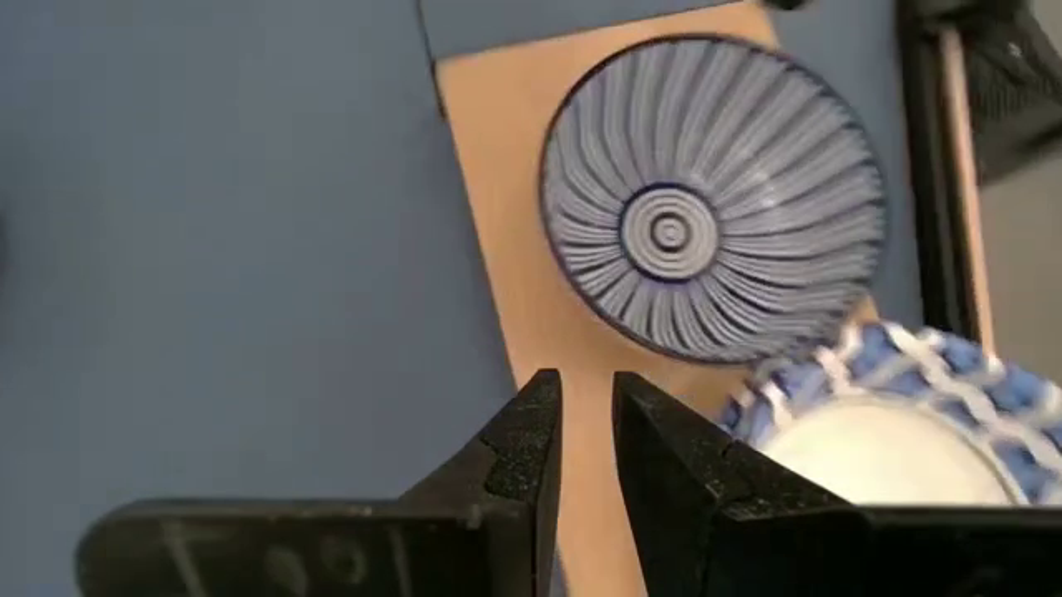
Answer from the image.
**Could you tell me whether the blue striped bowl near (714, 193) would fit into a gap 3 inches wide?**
No

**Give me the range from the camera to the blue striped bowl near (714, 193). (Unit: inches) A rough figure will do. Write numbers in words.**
Nine inches

